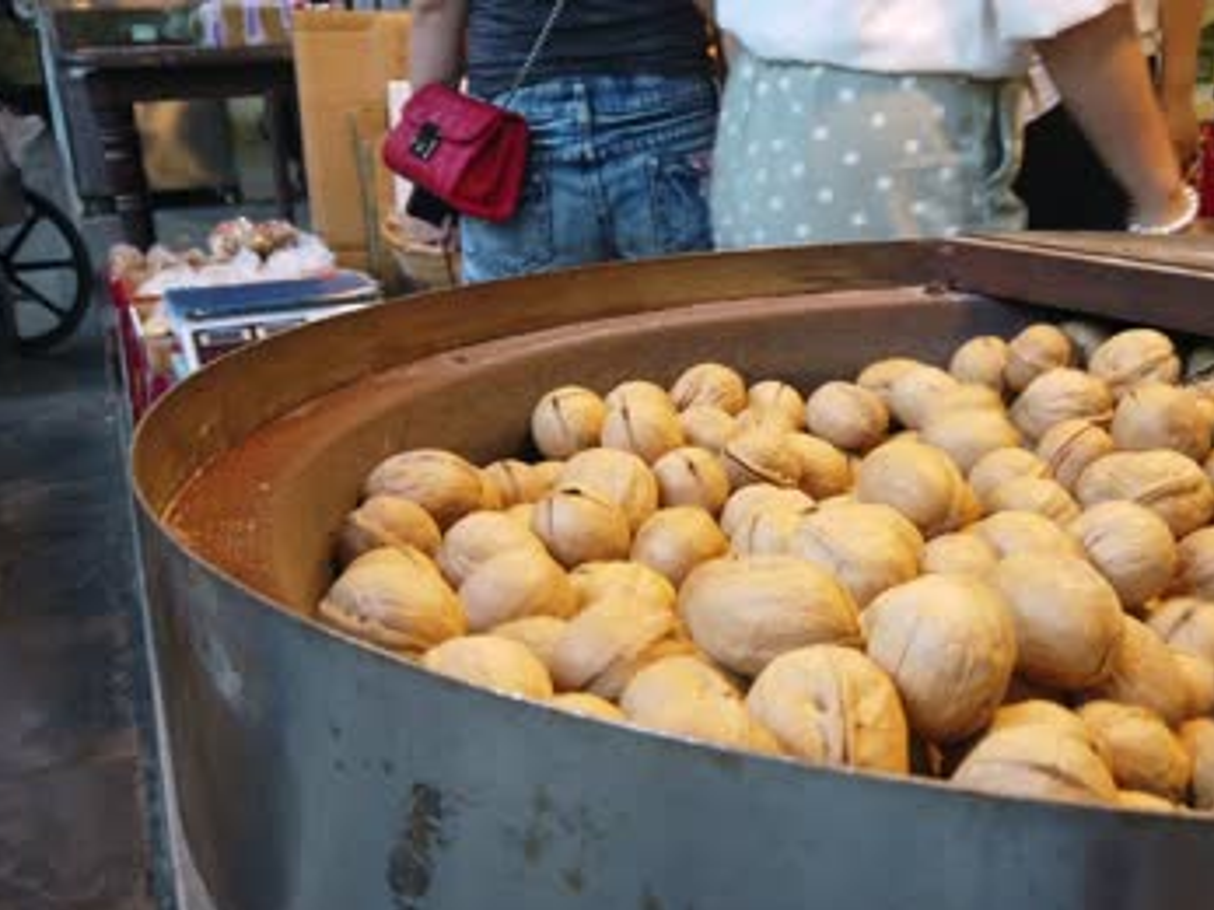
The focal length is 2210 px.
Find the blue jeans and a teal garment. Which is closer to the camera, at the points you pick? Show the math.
Blue jeans: at (603, 176), depth ≈ 286.1 cm
Teal garment: at (862, 155), depth ≈ 252.7 cm
Compare the depths: 252.7 < 286.1
Closer: teal garment
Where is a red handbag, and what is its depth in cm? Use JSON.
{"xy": [460, 152], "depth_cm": 279.1}
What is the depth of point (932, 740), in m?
1.733
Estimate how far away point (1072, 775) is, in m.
1.645
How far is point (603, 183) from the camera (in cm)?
285.9
